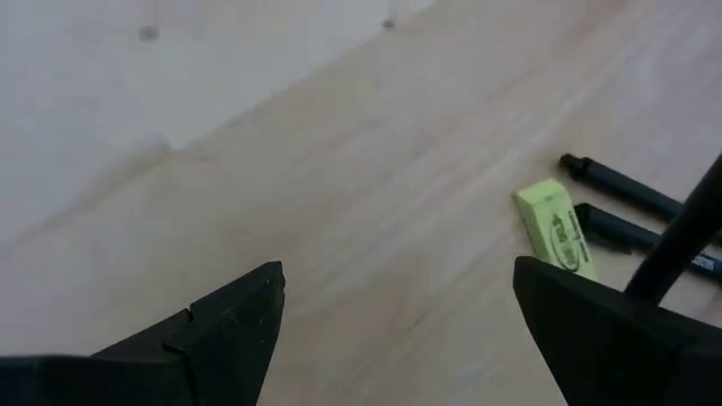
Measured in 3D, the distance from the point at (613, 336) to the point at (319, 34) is 128 millimeters.
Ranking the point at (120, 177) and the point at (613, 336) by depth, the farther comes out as the point at (120, 177).
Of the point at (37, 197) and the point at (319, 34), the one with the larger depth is the point at (319, 34).
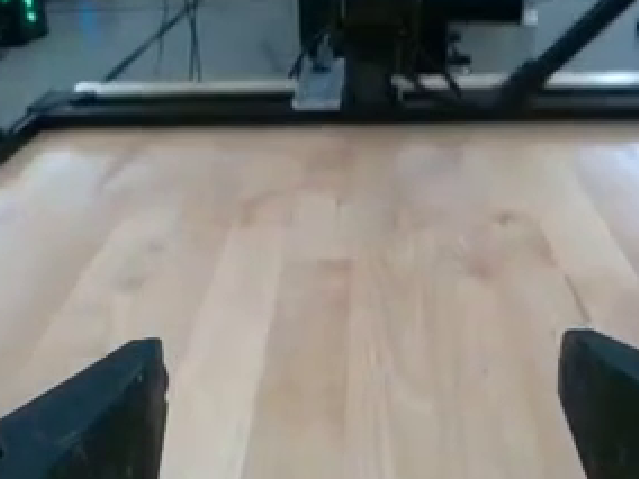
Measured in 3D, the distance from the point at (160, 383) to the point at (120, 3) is 6185 millimeters.
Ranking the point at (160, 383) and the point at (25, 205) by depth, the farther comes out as the point at (25, 205).
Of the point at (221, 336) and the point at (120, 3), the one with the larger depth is the point at (120, 3).
